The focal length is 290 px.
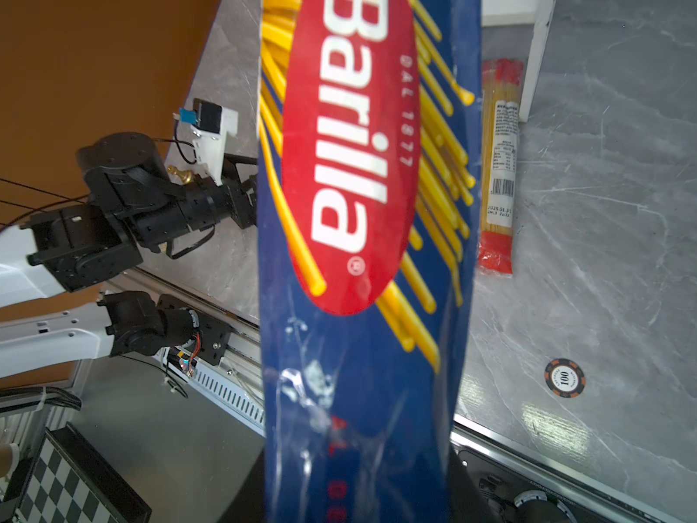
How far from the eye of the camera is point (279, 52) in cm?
6.5

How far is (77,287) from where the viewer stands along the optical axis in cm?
34.8

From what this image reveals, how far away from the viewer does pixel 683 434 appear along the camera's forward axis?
285 millimetres

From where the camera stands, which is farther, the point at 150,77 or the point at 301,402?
the point at 150,77

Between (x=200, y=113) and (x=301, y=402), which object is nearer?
(x=301, y=402)

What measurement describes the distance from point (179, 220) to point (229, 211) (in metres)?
0.061

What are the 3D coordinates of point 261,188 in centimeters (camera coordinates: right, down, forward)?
(-1.9, -1.5, 6.5)

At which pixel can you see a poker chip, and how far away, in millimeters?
(563, 377), 334 millimeters

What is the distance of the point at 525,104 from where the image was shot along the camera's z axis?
361 millimetres

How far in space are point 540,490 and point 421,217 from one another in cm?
31.8

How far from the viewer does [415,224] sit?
6.0cm

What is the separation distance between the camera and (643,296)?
313 mm

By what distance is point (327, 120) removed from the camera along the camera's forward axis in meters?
0.061

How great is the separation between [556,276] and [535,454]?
19.9 cm

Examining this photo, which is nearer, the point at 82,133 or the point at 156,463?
the point at 156,463

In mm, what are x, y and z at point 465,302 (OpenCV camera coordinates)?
(27, 9, 66)

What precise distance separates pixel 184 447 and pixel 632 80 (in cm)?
86.6

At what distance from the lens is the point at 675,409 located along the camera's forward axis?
0.951 ft
